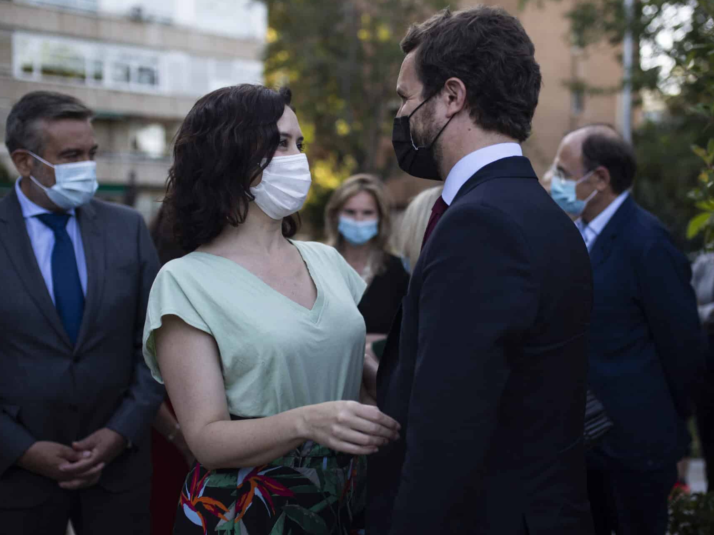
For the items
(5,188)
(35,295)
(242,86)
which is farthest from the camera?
(5,188)

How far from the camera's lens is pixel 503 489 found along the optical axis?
186 centimetres

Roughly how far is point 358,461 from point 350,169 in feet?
79.1

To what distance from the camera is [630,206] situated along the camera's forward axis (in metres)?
3.81

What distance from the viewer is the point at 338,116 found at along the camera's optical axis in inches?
1019

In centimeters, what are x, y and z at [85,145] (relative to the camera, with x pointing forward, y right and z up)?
(370, -128, 57)

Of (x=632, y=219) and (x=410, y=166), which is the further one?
(x=632, y=219)

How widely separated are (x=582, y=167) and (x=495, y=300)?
2639mm

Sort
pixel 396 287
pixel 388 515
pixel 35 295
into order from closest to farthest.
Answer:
pixel 388 515 < pixel 35 295 < pixel 396 287

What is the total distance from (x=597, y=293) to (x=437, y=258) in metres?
2.01

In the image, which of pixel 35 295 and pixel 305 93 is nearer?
pixel 35 295

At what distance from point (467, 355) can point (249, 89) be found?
3.90 feet

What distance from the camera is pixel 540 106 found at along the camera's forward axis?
28.9 m

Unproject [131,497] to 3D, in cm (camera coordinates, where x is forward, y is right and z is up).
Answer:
(344, -98, -101)

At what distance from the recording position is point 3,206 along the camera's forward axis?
136 inches

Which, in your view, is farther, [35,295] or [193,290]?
[35,295]

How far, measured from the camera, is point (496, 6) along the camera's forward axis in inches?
83.6

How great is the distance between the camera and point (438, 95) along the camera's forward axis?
204cm

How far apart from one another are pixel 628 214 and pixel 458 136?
6.58ft

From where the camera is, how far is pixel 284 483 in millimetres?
2311

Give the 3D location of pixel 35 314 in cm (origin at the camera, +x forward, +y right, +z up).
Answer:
(323, -132, -19)

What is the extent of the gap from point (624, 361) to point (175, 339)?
7.10ft

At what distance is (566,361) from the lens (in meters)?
1.90
